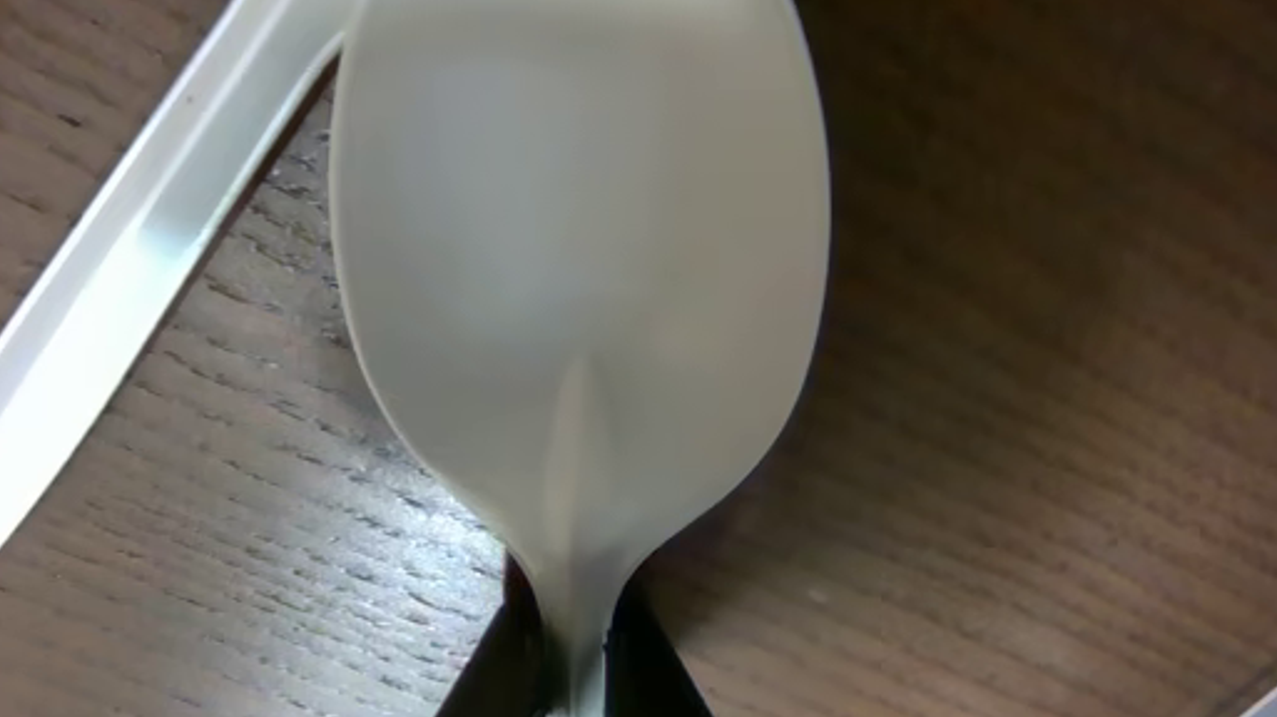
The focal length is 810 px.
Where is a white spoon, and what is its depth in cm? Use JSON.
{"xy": [578, 135], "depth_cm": 6.2}
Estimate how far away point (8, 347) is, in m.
0.08
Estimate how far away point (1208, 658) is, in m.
0.09
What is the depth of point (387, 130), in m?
0.06
